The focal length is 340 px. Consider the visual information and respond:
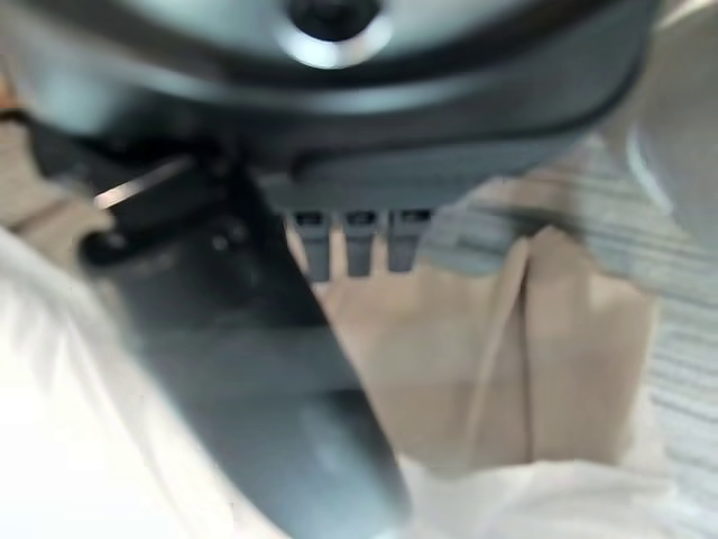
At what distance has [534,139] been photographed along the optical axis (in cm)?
6.7

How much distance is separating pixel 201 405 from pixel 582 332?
1.645 feet

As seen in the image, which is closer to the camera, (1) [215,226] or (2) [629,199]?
(1) [215,226]

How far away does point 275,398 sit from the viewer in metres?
0.079

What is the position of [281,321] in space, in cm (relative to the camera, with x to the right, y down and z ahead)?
(-1.8, 0.9, 7.8)

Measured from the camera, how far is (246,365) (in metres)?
0.076

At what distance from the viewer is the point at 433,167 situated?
75 millimetres

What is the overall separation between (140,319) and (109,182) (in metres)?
0.027

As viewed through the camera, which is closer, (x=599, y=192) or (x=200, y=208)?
(x=200, y=208)

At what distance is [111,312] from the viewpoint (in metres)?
0.069

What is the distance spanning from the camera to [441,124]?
6.2cm

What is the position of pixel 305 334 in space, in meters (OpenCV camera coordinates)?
(-0.013, 0.013, 0.082)

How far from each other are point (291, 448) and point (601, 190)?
2.073ft

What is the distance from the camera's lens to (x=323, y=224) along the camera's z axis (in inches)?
5.51

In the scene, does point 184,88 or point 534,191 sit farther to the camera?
point 534,191

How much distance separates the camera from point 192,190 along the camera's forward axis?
0.070 metres

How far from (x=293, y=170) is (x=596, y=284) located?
562 millimetres
